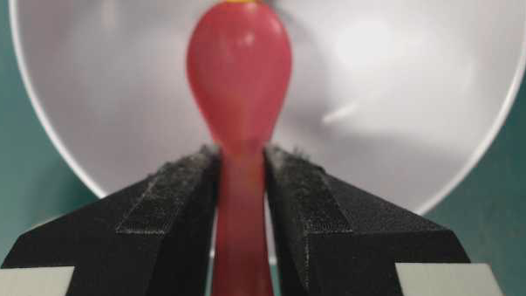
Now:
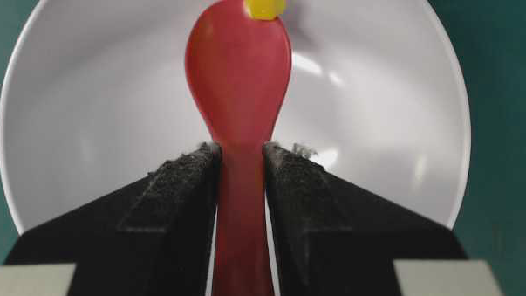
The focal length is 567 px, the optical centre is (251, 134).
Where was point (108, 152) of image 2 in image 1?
[118, 38]
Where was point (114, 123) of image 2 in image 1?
[123, 7]
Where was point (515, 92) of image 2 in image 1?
out of view
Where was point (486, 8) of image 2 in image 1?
out of view
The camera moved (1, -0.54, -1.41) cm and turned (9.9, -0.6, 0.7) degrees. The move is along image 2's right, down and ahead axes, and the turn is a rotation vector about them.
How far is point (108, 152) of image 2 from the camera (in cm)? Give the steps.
Match in image 1: (118, 38)
Lens distortion: small
Without the rotation = (118, 38) rotated by (-9.9, 0.6, -0.7) degrees = (125, 139)
Disparity in x = 125 - 108 = 17 px
Pixels from centre = 125 - 251 = -126 px
Depth = (focal length * move right - pixels from centre * move ahead) / disparity = (567 * 1 - (-126) * (-1.41)) / 17 = (567 - 177.66) / 17 = 389.34 / 17 = 22.9 cm
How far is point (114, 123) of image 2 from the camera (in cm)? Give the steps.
Match in image 1: (123, 7)
Lens distortion: small
Without the rotation = (123, 7) rotated by (-9.9, 0.6, -0.7) degrees = (131, 109)
Disparity in x = 131 - 114 = 17 px
Pixels from centre = 131 - 251 = -120 px
Depth = (focal length * move right - pixels from centre * move ahead) / disparity = (567 * 1 - (-120) * (-1.41)) / 17 = (567 - 169.2) / 17 = 397.8 / 17 = 23.4 cm
